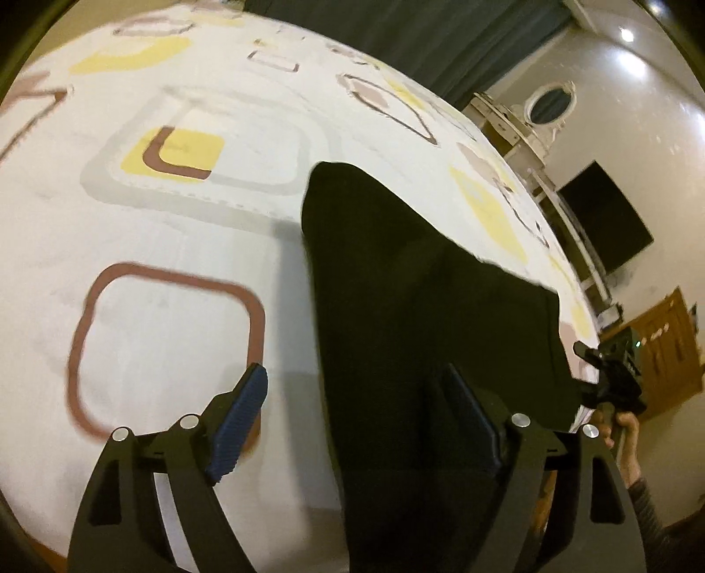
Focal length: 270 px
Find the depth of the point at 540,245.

Its depth is about 60.5 centimetres.

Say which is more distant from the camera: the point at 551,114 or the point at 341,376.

The point at 551,114 is more distant.

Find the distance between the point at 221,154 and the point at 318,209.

It's about 11.2 centimetres.

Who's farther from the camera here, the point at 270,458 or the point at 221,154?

The point at 221,154 lies farther out.

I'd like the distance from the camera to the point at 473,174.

Approximately 54.8 centimetres.

